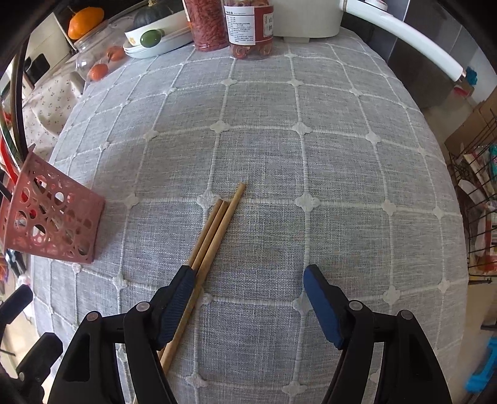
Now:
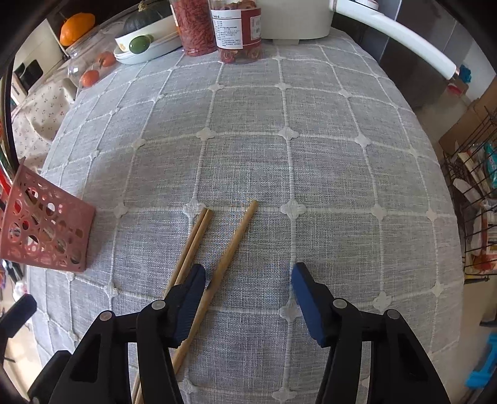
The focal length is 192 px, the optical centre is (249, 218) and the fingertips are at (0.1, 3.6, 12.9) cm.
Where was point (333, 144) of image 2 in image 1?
[345, 140]
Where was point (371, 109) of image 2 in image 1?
[380, 108]
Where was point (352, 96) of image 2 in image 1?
[362, 94]
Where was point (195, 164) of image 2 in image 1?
[209, 156]
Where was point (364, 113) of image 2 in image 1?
[374, 112]
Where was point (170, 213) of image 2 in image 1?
[184, 203]
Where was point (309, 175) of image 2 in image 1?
[322, 169]
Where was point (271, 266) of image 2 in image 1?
[285, 258]
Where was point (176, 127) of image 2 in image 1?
[189, 120]
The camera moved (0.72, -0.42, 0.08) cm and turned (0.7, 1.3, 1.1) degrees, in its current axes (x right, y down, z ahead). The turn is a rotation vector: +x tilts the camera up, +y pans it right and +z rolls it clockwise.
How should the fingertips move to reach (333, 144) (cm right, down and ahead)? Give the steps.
In image 1: (345, 140)
Lens distortion: too large to triangulate
Estimated depth ≈ 14.5 cm
Right of the camera ≈ 7.2 cm
Down from the camera ≈ -6.4 cm
Offset = (right, down, depth) − fingertips = (7.2, -6.4, 14.5) − (0.1, 3.6, 12.9) = (7.1, -10.0, 1.6) cm
Would closing now pinch that exact spot? no
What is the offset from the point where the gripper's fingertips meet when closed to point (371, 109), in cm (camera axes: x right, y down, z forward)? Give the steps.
In image 1: (380, 108)
Lens distortion: too large to triangulate
Estimated depth ≈ 15.5 cm
Right of the camera ≈ 13.4 cm
Down from the camera ≈ -12.0 cm
Offset = (right, down, depth) − fingertips = (13.4, -12.0, 15.5) − (0.1, 3.6, 12.9) = (13.3, -15.6, 2.6) cm
Would closing now pinch that exact spot? no
